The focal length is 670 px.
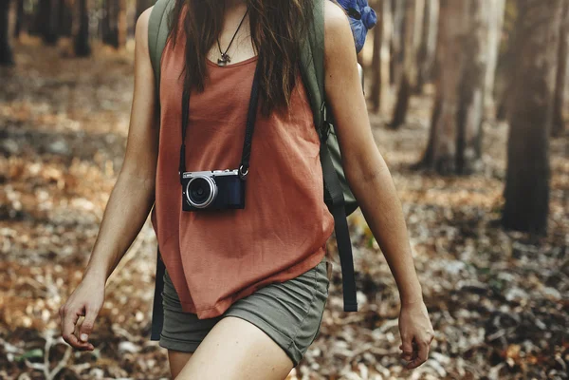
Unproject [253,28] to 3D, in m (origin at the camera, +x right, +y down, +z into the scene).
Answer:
(-0.09, -0.47, 1.94)

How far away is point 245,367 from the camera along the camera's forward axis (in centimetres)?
173

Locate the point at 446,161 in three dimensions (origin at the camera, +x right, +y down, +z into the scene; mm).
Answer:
(2743, -491, 11383)

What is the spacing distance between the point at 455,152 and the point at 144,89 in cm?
988

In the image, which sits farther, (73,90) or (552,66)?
(73,90)

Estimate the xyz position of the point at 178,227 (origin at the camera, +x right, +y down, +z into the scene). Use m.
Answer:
(-0.32, 0.11, 2.05)

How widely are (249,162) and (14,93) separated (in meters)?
14.8

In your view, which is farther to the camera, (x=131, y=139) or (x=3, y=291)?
(x=3, y=291)

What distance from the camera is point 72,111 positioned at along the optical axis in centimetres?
1416

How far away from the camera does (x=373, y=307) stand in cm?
536

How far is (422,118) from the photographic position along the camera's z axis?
66.1ft

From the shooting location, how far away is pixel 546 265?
650 centimetres

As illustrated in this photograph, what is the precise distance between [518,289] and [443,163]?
19.1 feet

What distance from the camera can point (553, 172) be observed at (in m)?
12.0

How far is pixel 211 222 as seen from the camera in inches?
77.2

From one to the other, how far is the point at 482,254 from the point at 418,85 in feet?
65.9

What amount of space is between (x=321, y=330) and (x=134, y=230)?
308 cm

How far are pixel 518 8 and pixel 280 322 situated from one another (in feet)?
22.6

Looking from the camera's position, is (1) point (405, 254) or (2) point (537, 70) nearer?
(1) point (405, 254)

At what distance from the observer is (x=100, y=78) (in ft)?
64.1

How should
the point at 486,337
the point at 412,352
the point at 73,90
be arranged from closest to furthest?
the point at 412,352 < the point at 486,337 < the point at 73,90

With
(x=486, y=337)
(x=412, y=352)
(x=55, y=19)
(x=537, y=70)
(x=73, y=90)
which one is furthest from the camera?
(x=55, y=19)

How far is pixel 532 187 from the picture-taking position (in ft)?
24.4
